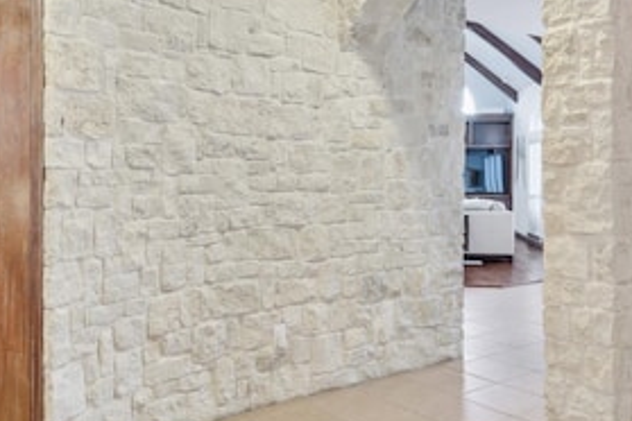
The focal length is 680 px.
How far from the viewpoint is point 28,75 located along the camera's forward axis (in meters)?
2.65

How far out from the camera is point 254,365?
3.76 metres

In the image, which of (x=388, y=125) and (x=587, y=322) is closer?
(x=587, y=322)

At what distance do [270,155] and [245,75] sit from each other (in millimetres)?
455

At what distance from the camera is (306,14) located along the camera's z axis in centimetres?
390

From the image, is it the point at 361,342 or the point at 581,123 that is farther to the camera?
the point at 361,342

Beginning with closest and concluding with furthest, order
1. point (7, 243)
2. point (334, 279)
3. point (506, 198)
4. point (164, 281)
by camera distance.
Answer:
1. point (7, 243)
2. point (164, 281)
3. point (334, 279)
4. point (506, 198)

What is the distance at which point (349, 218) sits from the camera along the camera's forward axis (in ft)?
13.6

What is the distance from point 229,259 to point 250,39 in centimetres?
118

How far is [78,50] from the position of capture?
109 inches

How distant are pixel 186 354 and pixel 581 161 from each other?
6.71ft

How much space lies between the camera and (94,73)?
2834 millimetres

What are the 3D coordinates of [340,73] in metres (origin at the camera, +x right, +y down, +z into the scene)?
(0.14, -0.83, 4.08)

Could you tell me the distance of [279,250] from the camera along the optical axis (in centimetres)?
382

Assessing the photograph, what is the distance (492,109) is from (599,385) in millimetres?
9951

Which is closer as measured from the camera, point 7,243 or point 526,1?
point 7,243

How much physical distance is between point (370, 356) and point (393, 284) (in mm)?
468

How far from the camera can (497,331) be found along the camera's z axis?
5598mm

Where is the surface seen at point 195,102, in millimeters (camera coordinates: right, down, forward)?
(-607, -545, 3380)

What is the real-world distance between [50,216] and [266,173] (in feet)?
4.33

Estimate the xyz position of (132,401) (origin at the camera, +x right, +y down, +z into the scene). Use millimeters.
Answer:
(-850, 874, 3171)

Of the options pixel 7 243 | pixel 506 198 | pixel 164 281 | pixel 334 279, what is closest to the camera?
pixel 7 243

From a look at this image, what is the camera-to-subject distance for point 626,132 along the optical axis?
9.03ft
